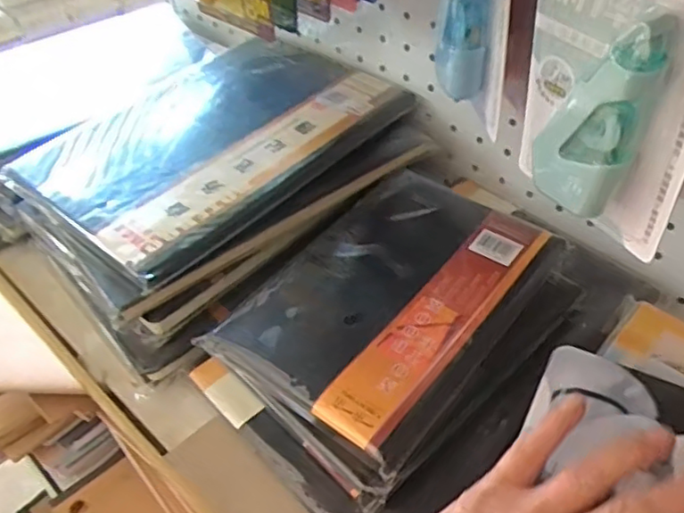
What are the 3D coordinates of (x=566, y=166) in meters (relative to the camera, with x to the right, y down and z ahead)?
(0.095, -0.038, 0.264)

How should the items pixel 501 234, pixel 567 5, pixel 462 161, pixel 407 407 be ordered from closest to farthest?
pixel 567 5
pixel 407 407
pixel 501 234
pixel 462 161

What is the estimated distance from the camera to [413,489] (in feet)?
1.071

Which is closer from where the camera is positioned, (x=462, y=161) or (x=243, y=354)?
(x=243, y=354)

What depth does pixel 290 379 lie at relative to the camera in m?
0.337

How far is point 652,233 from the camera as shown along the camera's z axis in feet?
0.844

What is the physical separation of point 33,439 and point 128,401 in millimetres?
395

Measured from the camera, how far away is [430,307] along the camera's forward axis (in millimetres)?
367

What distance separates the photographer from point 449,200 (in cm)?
43.5

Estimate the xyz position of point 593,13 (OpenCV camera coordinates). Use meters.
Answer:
(0.095, -0.091, 0.234)

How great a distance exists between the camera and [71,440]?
0.740 meters

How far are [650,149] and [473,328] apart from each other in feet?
0.493

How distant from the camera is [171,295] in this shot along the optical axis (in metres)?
0.405

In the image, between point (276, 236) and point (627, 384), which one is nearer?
point (627, 384)

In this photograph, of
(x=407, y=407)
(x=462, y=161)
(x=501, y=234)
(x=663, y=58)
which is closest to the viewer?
(x=663, y=58)

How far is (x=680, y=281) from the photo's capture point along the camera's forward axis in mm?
409

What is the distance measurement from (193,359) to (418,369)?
14.6cm

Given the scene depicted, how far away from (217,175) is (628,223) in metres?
0.280

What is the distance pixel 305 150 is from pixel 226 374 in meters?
0.170

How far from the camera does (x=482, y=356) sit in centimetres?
34.8

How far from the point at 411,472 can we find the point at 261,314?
0.410ft

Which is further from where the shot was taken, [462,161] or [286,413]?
[462,161]

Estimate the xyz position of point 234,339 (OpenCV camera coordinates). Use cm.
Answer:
(-6.0, 4.6, 36.0)
